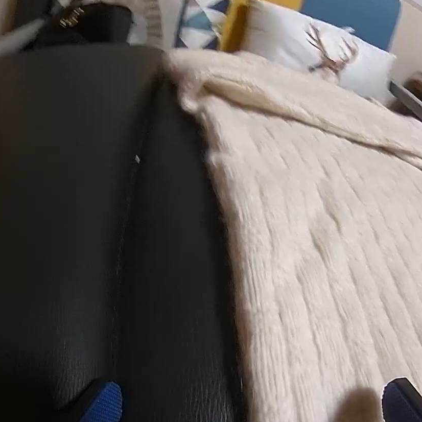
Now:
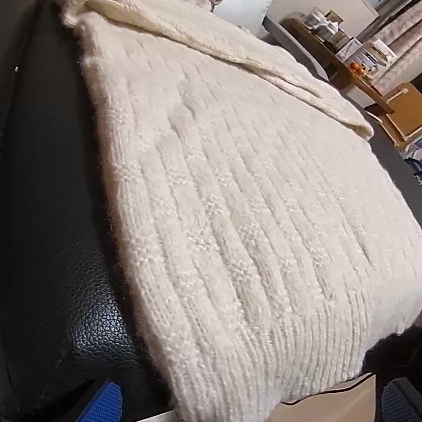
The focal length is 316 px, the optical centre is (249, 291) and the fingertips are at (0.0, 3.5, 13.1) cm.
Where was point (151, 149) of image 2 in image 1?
[291, 281]
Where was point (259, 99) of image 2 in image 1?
[404, 191]
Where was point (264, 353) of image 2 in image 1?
out of view
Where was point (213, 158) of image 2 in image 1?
[362, 284]
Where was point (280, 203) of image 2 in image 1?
out of view
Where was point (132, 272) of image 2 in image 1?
out of view
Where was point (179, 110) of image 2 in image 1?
[322, 221]
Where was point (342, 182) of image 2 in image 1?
out of view
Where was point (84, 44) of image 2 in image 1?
[207, 137]
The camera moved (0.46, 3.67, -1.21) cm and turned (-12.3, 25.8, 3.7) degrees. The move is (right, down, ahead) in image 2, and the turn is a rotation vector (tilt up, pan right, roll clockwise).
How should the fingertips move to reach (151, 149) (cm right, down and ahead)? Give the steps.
Same point in image 1: (291, 281)
Lens distortion: too large to triangulate
Depth ≈ 13.5 cm
Right of the camera ≈ -4.7 cm
Down from the camera ≈ -6.8 cm
From the fingertips = (right, down, depth) − fingertips = (-4.7, -6.8, 13.5) − (0.0, 3.5, 13.1) = (-4.7, -10.3, 0.4) cm
Between the fingers? no
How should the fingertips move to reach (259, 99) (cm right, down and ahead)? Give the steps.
Same point in image 1: (404, 191)
Lens distortion: too large to triangulate
Depth ≈ 25.2 cm
Right of the camera ≈ 0.9 cm
Down from the camera ≈ -17.7 cm
From the fingertips = (right, down, depth) − fingertips = (0.9, -17.7, 25.2) − (0.0, 3.5, 13.1) = (0.9, -21.2, 12.1) cm
Between the fingers? no
